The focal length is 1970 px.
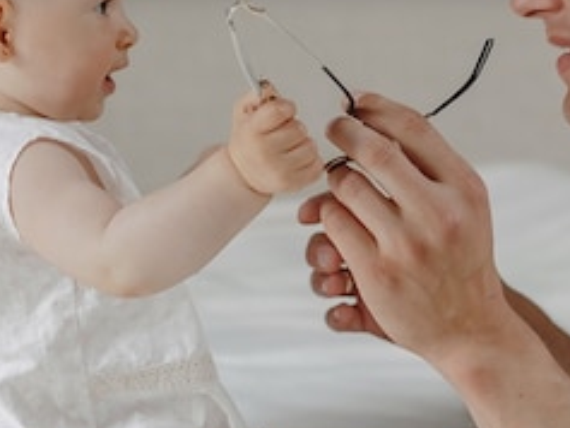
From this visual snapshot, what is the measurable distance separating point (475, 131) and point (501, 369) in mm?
1862

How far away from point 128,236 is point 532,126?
1886mm

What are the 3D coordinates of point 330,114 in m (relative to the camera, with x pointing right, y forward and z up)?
(0.08, 3.23, 0.16)

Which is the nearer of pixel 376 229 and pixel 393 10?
pixel 376 229

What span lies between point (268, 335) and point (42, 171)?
0.90 metres

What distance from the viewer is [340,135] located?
1.42 meters

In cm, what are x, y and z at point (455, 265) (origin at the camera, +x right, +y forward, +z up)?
(12, 140, -4)

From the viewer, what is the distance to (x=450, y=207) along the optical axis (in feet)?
4.59

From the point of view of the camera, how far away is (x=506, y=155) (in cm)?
325

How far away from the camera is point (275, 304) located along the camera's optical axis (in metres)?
2.54

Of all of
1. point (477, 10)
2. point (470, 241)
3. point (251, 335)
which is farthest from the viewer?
point (477, 10)

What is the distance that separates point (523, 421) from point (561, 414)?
3cm

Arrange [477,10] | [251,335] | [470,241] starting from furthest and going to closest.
[477,10] > [251,335] > [470,241]

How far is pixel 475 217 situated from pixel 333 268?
24 cm

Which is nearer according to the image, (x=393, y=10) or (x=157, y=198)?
(x=157, y=198)

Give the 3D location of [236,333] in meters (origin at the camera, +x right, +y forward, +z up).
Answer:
(-0.06, 2.40, -0.14)

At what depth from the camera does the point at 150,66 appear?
10.6 ft

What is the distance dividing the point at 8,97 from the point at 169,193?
0.23 metres

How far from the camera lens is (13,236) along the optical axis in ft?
5.05

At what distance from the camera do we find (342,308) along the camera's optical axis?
1.66m

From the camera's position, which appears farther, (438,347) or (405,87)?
(405,87)

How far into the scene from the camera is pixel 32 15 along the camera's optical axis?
5.12 feet

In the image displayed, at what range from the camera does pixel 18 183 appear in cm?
152
